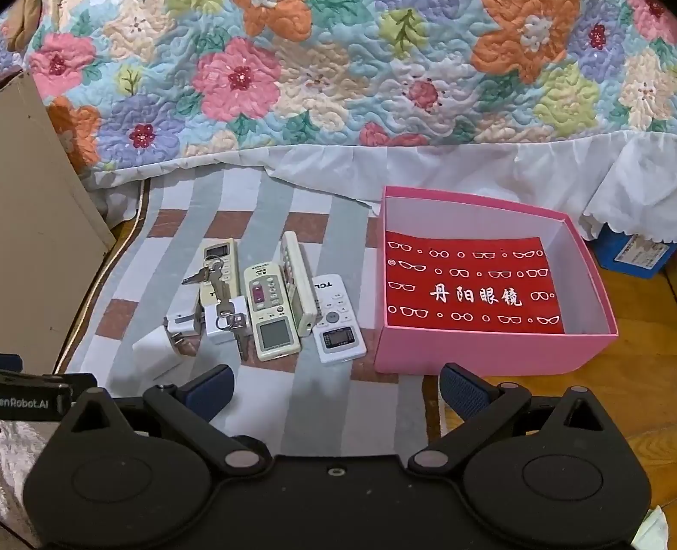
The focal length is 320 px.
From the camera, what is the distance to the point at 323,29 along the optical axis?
327mm

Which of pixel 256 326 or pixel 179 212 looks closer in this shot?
pixel 256 326

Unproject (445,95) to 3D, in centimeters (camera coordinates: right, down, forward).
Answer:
(13.6, -23.3, 34.9)

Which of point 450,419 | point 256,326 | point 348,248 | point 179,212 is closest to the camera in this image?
point 450,419

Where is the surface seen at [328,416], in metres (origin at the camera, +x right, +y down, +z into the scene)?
(-0.011, 0.155, 0.327)

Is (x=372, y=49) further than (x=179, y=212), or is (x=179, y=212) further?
(x=179, y=212)

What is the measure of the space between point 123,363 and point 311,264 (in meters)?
0.31

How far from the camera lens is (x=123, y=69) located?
35.8cm

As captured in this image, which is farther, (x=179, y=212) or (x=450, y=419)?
(x=179, y=212)

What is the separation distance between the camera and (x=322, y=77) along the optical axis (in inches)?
16.01

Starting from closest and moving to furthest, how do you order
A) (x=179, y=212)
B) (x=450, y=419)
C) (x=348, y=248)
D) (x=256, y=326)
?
(x=450, y=419)
(x=256, y=326)
(x=348, y=248)
(x=179, y=212)

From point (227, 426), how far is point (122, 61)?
22.88 inches

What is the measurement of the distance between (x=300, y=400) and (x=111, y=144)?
1.709ft

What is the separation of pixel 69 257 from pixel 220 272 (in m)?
0.28

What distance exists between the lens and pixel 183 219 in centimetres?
53.2

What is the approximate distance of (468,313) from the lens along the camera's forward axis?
0.37 meters

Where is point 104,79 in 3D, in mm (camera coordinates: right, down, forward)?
(-388, -337, 351)

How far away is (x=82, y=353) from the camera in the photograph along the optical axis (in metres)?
0.37

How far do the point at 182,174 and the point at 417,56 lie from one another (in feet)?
1.49

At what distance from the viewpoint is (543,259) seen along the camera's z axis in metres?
0.40

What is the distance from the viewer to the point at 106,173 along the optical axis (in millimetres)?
450

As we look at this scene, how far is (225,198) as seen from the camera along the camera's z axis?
0.55m

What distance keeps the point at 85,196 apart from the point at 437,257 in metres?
0.59
